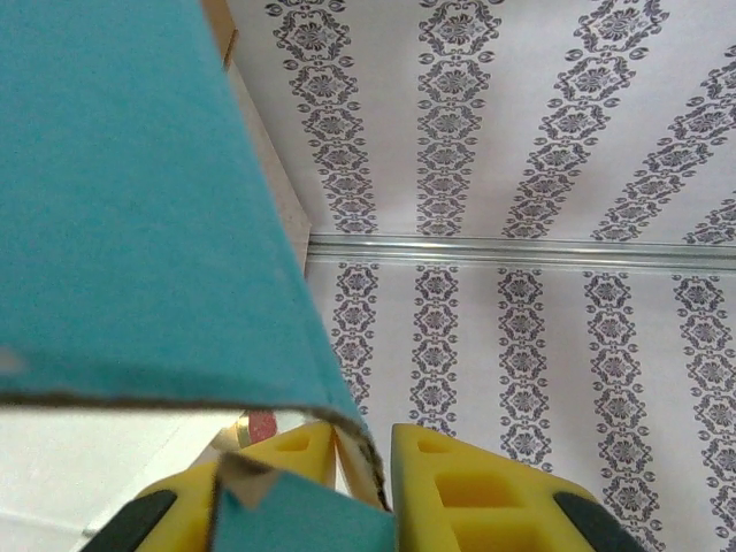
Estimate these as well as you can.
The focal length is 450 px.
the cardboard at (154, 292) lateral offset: 3.0cm left
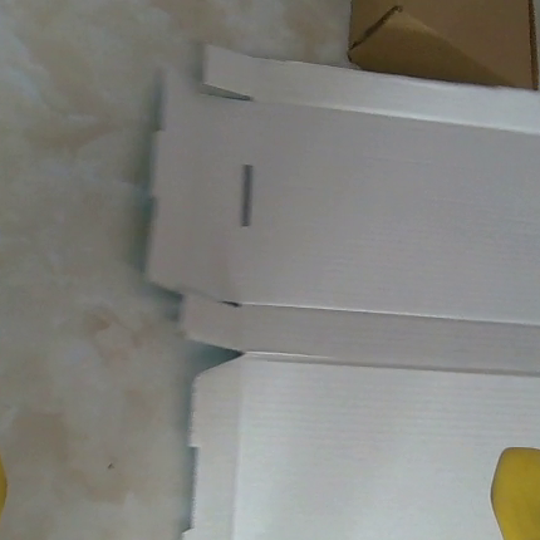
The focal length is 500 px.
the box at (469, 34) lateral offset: 16.2cm right
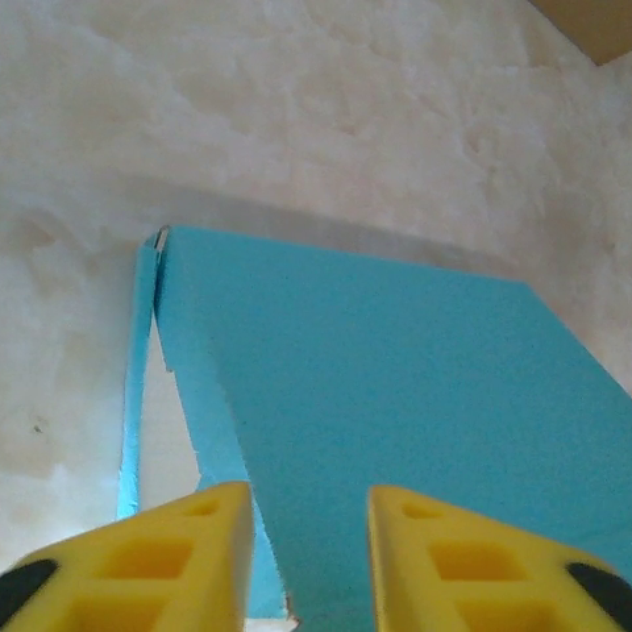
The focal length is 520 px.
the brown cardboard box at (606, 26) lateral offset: 18.3cm right
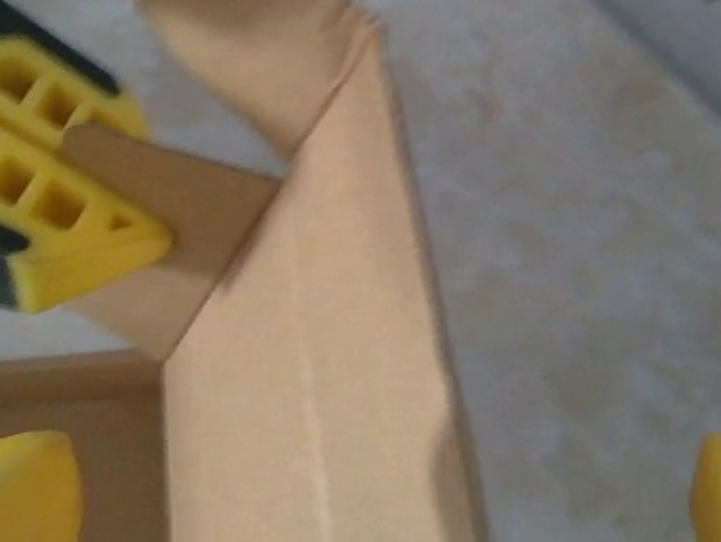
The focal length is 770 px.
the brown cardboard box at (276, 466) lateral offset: 2.4cm left
